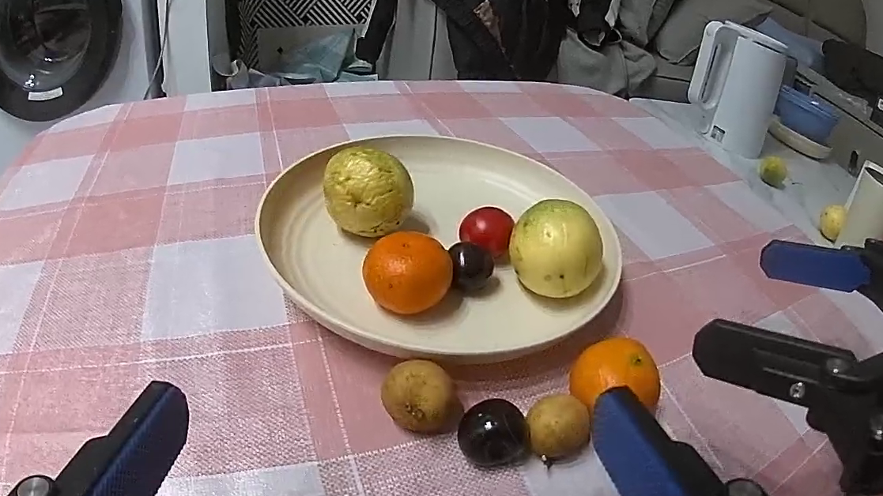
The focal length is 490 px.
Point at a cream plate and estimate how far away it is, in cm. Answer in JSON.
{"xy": [324, 257], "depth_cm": 25.6}
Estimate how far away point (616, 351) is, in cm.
17.4
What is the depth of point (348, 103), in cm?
45.0
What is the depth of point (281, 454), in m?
0.167
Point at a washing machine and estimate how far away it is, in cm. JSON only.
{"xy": [47, 12], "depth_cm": 102.4}
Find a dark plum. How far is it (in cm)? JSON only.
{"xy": [472, 264], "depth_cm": 23.2}
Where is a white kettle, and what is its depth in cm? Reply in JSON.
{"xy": [739, 87], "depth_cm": 63.1}
